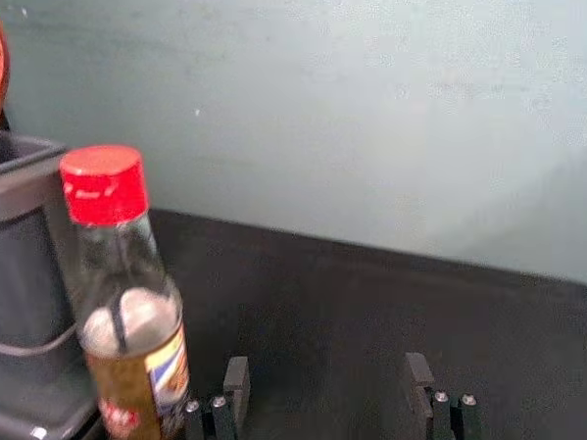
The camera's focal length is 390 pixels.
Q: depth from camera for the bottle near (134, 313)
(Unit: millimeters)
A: That's 175 millimeters.
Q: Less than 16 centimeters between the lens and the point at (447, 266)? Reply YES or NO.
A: NO
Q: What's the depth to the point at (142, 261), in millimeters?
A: It's roughly 169 millimeters from the lens.
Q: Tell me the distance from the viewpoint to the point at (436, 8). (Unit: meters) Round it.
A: Estimated at 0.56 meters.
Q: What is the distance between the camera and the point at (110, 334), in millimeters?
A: Roughly 177 millimeters.
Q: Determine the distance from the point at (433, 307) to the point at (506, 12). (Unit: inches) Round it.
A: Looks like 18 inches.
